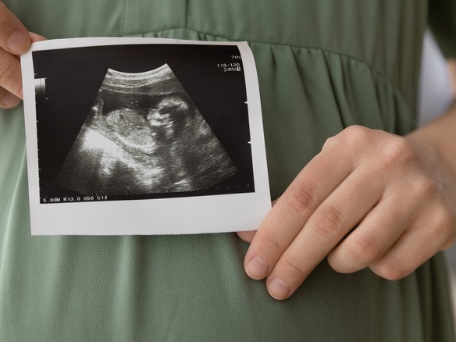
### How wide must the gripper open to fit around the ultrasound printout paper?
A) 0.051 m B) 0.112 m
B

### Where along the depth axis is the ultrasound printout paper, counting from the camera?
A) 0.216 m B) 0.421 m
B

